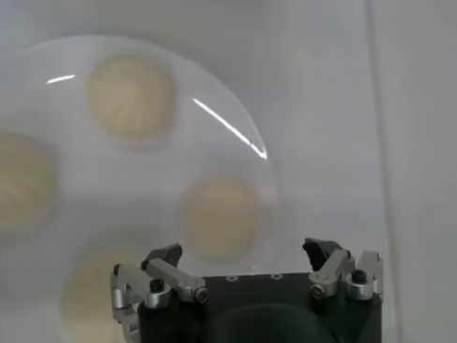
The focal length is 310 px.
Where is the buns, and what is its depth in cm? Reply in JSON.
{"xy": [130, 96], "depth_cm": 30.8}
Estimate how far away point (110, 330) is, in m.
0.274
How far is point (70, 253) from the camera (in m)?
0.276
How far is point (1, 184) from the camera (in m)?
0.258
